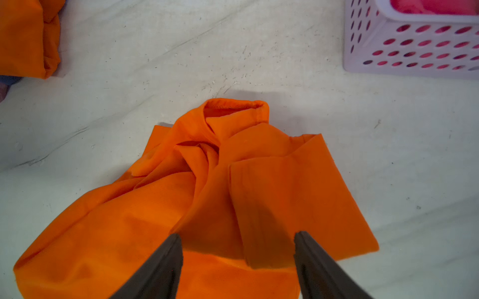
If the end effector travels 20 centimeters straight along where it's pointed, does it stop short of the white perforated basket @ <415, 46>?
no

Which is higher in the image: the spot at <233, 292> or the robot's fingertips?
In the image, the robot's fingertips appear higher than the spot at <233, 292>.

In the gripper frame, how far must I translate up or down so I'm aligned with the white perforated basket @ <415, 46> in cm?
In gripper coordinates, the vertical delta from the gripper's pointing axis to the white perforated basket @ <415, 46> is 9.5 centimeters up.

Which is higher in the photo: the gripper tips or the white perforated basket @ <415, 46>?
In the photo, the white perforated basket @ <415, 46> appears higher than the gripper tips.

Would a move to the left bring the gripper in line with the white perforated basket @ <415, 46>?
no

